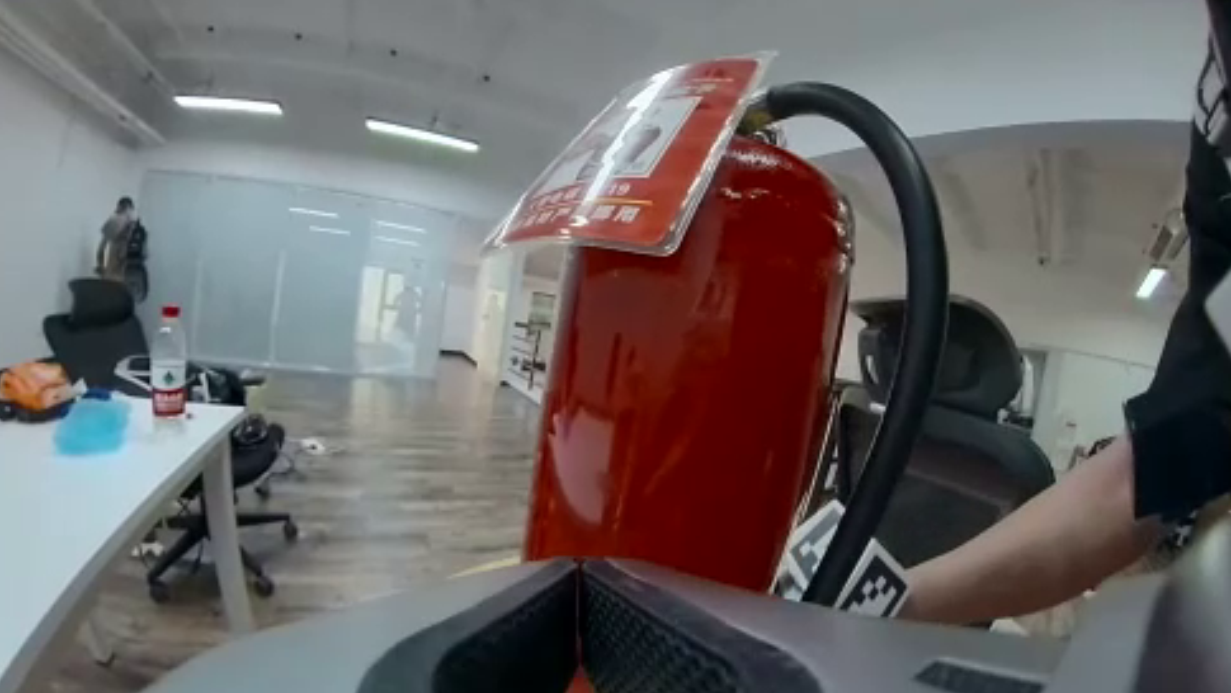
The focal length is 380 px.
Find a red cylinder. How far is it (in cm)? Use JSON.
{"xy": [684, 420], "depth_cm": 12.8}
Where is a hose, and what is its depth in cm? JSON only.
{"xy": [892, 151], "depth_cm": 9.6}
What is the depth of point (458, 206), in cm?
509.5
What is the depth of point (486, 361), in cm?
573.3
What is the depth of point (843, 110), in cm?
10.7
